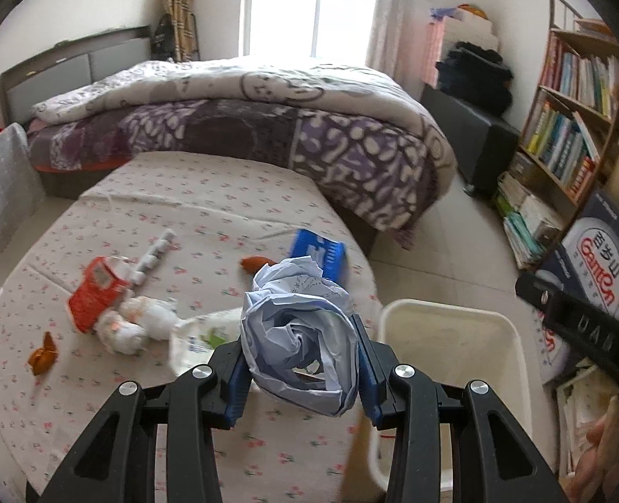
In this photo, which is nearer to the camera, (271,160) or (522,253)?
(271,160)

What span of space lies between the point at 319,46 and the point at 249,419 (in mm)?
2663

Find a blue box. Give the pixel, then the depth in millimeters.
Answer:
(319, 253), 271 millimeters

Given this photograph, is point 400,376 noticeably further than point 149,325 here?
No

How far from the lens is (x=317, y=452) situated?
168 millimetres

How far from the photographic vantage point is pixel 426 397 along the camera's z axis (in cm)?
6.1

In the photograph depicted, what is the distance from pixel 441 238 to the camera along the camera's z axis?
79.7cm

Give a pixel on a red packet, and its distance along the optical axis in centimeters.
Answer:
(97, 287), 19.7 centimeters

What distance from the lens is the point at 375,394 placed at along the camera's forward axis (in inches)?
2.72

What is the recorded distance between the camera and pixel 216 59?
197.1cm

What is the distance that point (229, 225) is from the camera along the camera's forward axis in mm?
344

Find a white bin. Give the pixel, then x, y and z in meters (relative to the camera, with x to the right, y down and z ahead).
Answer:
(513,347), at (0.285, 0.129, 0.254)

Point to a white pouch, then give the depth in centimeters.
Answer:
[203,339], 21.2 centimeters

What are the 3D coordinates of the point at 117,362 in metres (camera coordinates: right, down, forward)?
(-0.203, 0.115, 0.196)

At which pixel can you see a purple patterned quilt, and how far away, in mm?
(267, 122), 474 mm

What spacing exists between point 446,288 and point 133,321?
71.7 cm

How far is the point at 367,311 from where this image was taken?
0.270 m

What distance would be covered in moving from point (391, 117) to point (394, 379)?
0.544 metres

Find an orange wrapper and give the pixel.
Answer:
(43,353)

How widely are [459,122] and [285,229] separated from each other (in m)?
1.314

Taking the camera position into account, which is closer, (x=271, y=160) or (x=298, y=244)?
(x=298, y=244)

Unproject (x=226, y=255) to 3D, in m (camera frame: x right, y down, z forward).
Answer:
(-0.105, 0.005, 0.313)

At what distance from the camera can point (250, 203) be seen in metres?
0.383
